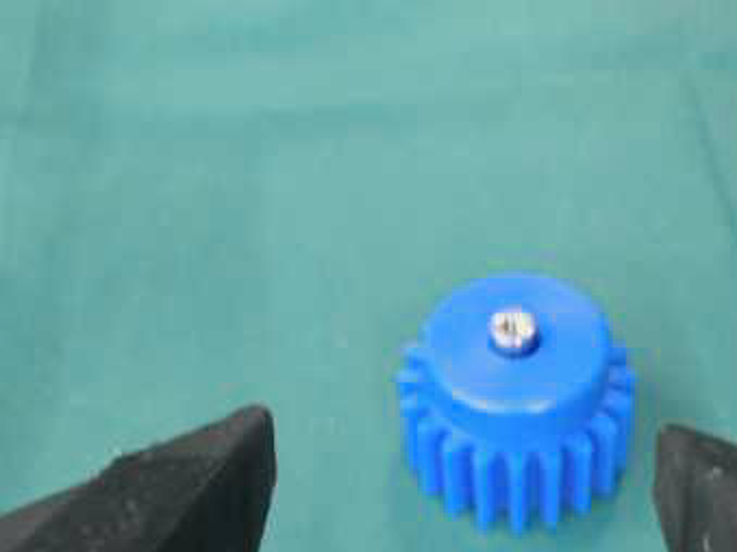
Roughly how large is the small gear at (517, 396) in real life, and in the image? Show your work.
True size ≈ 6.7 cm
Edges: (502, 275), (532, 518)
Size in pixels = √((532 − 502)² + (518 − 275)²) = 245 px
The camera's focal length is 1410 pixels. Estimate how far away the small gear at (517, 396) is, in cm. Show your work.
Depth = focal length × true size / size in pixels = 1410 × 6.7 / 245 = 38.6 cm
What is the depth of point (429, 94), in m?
0.502
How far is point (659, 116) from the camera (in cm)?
49.2
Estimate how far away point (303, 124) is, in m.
0.493
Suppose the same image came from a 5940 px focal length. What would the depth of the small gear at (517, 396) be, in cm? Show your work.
Depth = focal length × true size / size in pixels = 5940 × 6.7 / 245 = 162.4 cm
